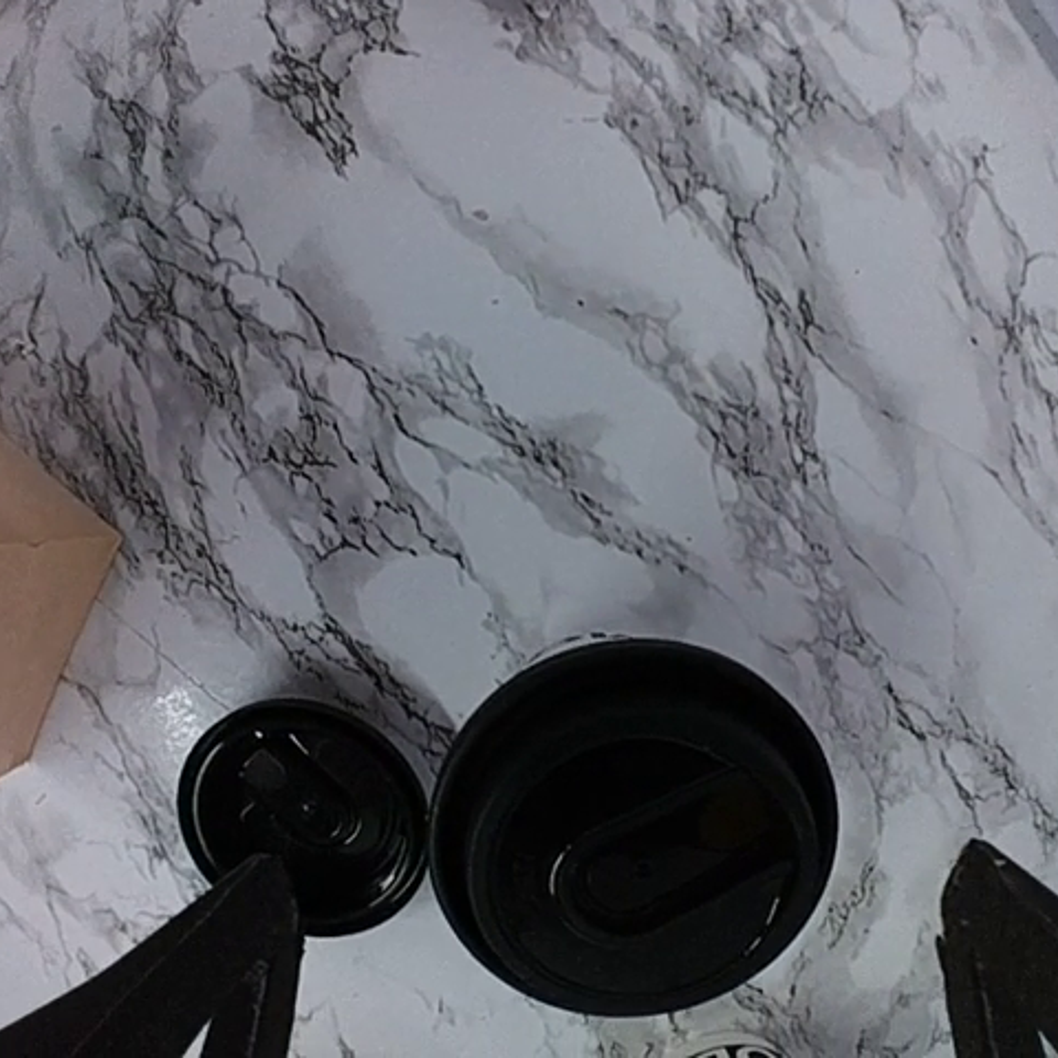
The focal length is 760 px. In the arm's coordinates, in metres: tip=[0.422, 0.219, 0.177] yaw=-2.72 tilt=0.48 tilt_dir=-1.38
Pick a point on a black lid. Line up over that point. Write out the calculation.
Black lid: at (635, 814)
Spot straight below the gripper: (593, 802)
Offset right in the image ~ 0.008 m
Offset up in the image ~ -0.004 m
Image right, in the arm's axes = (cos(yaw), sin(yaw)) = (cos(-2.72), sin(-2.72)) = (-0.912, -0.409)
Image up, in the arm's axes = (-sin(yaw), cos(yaw)) = (0.409, -0.912)
Move = offset right * image right + offset up * image up = 0.008 * (-0.912, -0.409) + (-0.004) * (0.409, -0.912) = (-0.009, 0.000) m
Goal = tip + move = (0.422, 0.219) + (-0.009, 0.000) = (0.413, 0.219) m
Distance to move = sqrt((-0.009)**2 + 0.000**2) = 0.009 m
Lined up before the move (within 0.02 m)? 0.009 < 0.02, so yes
